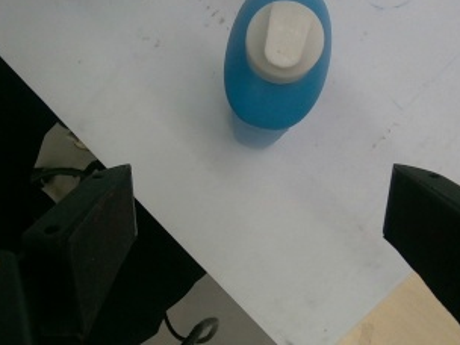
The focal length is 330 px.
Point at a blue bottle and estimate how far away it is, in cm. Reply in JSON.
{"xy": [279, 46], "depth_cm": 12.7}
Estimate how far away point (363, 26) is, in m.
0.325
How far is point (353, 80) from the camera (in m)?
0.326
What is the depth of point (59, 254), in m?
0.062
